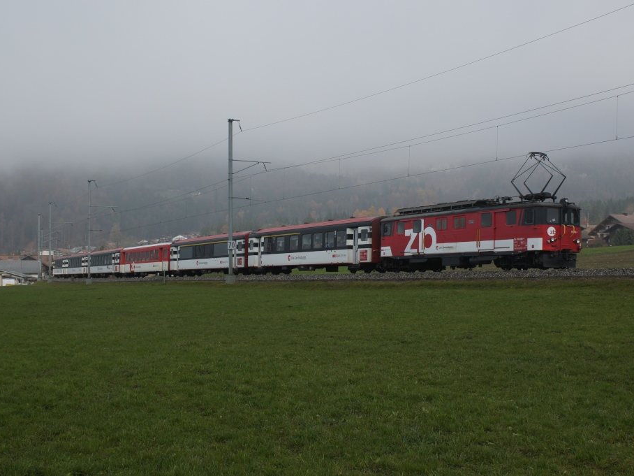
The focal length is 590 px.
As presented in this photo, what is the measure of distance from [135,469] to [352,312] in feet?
48.8

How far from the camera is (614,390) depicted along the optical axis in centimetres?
1030

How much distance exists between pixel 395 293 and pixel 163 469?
21.4 meters

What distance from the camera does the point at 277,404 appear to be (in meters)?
10.3

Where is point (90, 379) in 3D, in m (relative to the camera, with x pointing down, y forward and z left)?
(2.92, 12.20, 4.67)

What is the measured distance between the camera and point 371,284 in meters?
32.8

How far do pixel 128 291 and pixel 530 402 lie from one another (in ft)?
119

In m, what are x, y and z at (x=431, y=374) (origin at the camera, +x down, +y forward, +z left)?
(2.80, 12.02, -2.36)

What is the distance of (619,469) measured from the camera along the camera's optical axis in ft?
23.3

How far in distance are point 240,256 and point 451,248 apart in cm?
2636

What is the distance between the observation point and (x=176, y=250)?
2719 inches

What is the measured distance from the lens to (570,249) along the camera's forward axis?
32.3 metres

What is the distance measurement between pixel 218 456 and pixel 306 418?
193 cm

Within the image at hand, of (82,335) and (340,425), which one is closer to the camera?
(340,425)

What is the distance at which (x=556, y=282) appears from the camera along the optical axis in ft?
84.6

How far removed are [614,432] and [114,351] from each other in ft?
39.1

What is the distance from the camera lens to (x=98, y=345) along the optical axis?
16.5 m

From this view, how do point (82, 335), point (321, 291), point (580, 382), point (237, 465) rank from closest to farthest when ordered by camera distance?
point (237, 465) → point (580, 382) → point (82, 335) → point (321, 291)

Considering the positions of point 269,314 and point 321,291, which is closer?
point 269,314

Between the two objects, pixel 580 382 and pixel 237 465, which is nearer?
pixel 237 465

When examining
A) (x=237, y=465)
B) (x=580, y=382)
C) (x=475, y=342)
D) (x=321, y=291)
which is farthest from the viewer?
(x=321, y=291)

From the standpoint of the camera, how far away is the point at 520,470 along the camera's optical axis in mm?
7147

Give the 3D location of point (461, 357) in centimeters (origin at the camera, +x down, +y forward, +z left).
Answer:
(273, 1336, -331)
